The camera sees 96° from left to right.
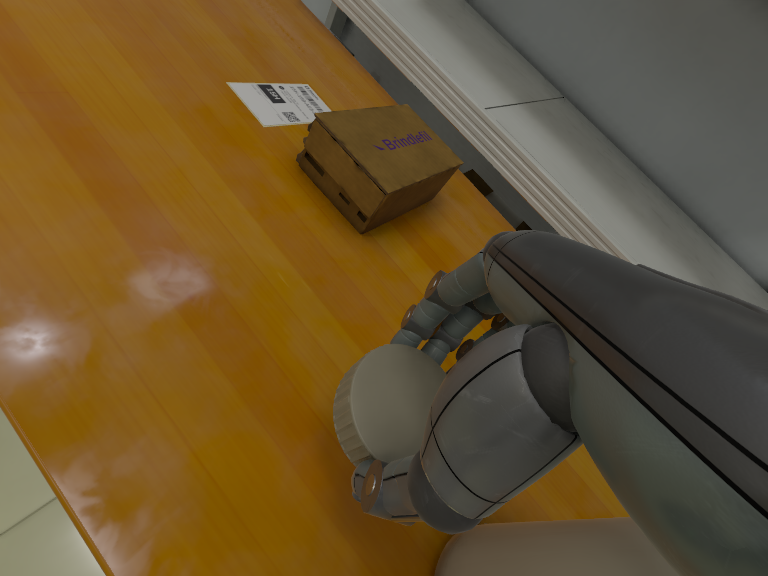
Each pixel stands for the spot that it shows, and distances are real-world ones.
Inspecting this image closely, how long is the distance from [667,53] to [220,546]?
1185 mm

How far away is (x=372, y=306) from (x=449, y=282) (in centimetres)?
18.7

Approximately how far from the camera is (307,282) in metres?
0.329

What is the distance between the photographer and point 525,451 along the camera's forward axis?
8.2 centimetres

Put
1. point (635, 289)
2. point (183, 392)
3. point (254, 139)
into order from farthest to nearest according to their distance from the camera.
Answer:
point (254, 139), point (183, 392), point (635, 289)

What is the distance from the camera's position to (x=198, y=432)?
225 millimetres

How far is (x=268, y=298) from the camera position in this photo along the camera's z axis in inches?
11.83

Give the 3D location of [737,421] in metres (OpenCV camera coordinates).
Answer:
(0.049, 0.018, 0.047)

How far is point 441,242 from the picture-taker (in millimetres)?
472

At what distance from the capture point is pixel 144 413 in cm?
21.7

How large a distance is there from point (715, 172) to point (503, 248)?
107.2 cm

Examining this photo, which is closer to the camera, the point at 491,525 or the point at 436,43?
the point at 491,525

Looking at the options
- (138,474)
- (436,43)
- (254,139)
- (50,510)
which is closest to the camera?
(138,474)

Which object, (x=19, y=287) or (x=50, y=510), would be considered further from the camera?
(x=50, y=510)

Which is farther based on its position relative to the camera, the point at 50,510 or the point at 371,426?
the point at 50,510

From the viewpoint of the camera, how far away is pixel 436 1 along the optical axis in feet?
2.584

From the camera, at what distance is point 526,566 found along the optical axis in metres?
0.190

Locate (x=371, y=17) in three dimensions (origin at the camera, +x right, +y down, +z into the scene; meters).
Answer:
(-0.021, -0.452, 0.573)

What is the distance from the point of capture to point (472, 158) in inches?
45.75

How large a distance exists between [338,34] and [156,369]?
4.541ft

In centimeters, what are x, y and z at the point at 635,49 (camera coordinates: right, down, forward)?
(60.4, -57.2, 82.3)

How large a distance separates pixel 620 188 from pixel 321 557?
0.797 meters

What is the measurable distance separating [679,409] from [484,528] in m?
0.253
